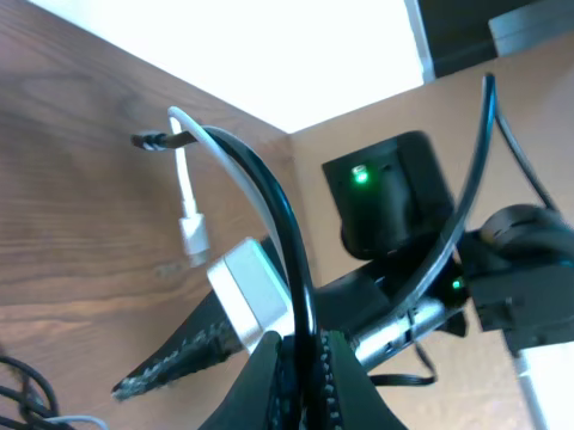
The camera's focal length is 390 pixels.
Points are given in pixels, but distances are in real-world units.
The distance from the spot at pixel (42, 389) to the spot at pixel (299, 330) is 356 mm.
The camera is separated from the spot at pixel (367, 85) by 829 mm.
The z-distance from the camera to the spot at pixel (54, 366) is 360 mm.
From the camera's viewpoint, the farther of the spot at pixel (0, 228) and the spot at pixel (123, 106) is the spot at pixel (123, 106).
